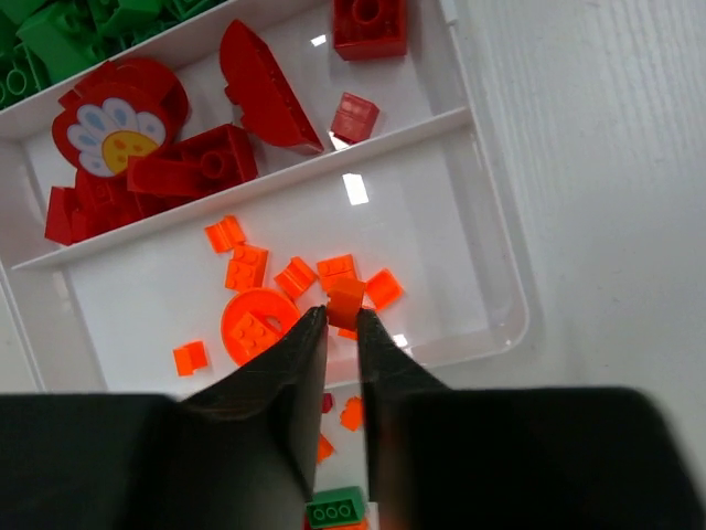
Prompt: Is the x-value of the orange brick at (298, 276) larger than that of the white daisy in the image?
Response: yes

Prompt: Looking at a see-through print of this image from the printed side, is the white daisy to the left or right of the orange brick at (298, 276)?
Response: left

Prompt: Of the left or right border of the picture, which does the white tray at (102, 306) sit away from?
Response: right

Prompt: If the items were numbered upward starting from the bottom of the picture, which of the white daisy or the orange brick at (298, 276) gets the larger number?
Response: the white daisy

